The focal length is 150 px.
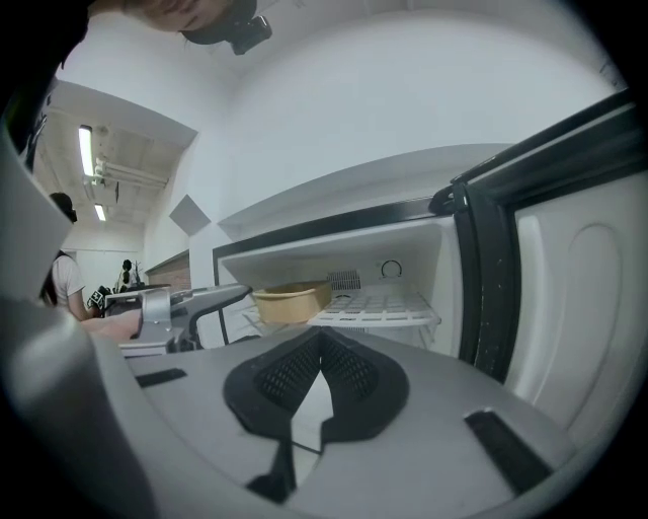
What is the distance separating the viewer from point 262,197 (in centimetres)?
58.9

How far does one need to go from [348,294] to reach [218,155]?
1.09 metres

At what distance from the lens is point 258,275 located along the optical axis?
0.35m

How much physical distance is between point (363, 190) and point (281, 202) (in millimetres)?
348

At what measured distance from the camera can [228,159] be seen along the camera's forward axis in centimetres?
71.2

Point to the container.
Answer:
(292, 302)

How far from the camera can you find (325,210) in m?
0.63

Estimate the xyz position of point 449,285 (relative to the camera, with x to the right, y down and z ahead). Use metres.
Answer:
(0.128, 0.029, 0.130)

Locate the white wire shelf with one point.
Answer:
(380,305)

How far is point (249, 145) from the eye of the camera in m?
0.64

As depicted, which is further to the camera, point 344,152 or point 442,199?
point 344,152

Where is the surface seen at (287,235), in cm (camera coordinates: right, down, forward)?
(-5.0, -2.8, 20.1)

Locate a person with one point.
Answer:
(63, 284)

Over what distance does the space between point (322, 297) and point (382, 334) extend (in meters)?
0.20

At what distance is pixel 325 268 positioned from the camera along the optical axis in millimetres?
391

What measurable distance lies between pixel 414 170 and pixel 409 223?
474 mm

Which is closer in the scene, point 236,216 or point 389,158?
point 389,158

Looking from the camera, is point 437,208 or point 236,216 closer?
point 437,208

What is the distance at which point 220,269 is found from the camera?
0.27m

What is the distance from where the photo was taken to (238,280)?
301 millimetres
